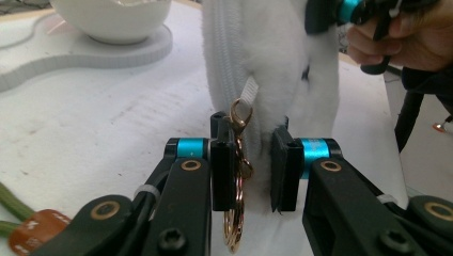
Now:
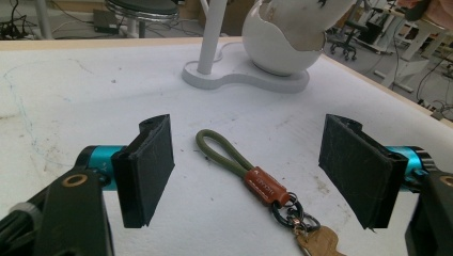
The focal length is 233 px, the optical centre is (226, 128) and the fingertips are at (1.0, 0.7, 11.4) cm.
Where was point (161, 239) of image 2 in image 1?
out of view
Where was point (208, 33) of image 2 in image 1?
out of view
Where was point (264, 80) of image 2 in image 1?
[99, 56]
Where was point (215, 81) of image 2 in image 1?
[2, 77]
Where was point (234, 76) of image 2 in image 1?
[46, 61]
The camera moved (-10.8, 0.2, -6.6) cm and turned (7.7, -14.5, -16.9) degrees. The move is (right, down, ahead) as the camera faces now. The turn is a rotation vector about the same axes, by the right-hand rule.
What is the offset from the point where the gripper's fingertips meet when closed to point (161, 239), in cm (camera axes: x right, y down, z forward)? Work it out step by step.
Same point in image 1: out of view, so can't triangulate
Depth ≈ 15.3 cm
Right of the camera = (x - centre x) × depth / focal length = (161 - 226) × 15.3 / 233 = -4.3 cm
Down from the camera = (y - centre y) × depth / focal length = (239 - 128) × 15.3 / 233 = 7.3 cm
Offset = (right, down, depth) - fingertips = (-4.3, 7.3, 15.3) - (1.0, 0.7, 11.4) = (-5.3, 6.6, 3.9) cm
Would closing now pinch that exact spot? no
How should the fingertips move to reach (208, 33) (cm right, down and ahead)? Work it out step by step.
Same point in image 1: out of view, so can't triangulate
Depth ≈ 29.4 cm
Right of the camera = (x - centre x) × depth / focal length = (208 - 226) × 29.4 / 233 = -2.3 cm
Down from the camera = (y - centre y) × depth / focal length = (33 - 128) × 29.4 / 233 = -12.0 cm
Offset = (right, down, depth) - fingertips = (-2.3, -12.0, 29.4) - (1.0, 0.7, 11.4) = (-3.3, -12.7, 18.0) cm
Would closing now pinch that exact spot? no
